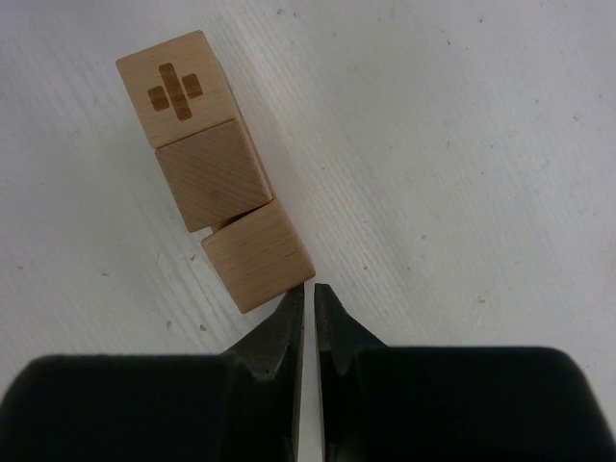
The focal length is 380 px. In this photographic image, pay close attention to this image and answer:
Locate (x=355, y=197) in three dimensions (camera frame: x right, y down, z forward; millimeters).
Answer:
(18, -18, 170)

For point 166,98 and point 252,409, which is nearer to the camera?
point 252,409

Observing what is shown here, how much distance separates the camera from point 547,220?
0.178 m

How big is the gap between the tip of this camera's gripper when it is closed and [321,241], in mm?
28

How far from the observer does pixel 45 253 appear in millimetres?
163

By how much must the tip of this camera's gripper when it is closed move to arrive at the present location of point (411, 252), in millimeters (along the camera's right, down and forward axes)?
(46, -11, 26)

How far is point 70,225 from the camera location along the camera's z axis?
163mm

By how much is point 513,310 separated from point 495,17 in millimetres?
134

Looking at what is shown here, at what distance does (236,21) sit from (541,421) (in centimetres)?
17.3

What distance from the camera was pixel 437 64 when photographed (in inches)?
6.51

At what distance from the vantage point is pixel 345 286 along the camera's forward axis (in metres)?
0.175

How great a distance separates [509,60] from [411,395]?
0.181m

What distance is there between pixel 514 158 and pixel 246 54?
0.128 metres

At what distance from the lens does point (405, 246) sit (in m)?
0.175

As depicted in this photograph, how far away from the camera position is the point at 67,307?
0.167m

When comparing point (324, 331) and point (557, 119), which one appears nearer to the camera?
point (324, 331)

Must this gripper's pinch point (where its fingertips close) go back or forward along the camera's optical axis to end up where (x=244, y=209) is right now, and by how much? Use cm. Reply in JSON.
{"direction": "back", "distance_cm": 2.4}

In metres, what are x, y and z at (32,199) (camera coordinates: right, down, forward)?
(-0.122, -0.016, 0.160)

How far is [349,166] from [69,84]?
0.403 feet

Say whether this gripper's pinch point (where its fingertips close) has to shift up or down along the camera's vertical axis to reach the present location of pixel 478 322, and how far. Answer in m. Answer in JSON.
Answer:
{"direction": "down", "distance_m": 0.024}

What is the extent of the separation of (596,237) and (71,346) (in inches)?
9.87

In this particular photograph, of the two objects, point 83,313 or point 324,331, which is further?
point 83,313

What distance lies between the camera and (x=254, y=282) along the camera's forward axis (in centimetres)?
13.0

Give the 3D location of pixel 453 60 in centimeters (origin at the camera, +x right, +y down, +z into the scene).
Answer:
(6.1, -7.8, 16.6)

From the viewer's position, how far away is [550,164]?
0.174 metres

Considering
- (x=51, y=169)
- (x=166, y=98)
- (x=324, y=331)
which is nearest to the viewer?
(x=324, y=331)

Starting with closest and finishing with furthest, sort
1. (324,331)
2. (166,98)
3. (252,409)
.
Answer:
(252,409) → (324,331) → (166,98)
